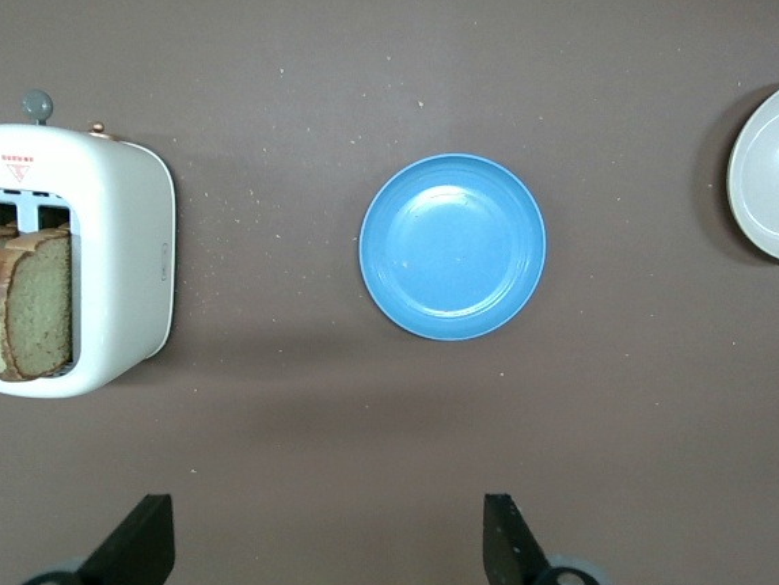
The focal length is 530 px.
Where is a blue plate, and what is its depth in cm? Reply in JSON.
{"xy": [451, 235], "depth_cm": 56.9}
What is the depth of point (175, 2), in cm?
52.7
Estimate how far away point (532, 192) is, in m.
0.570
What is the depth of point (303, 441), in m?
0.617
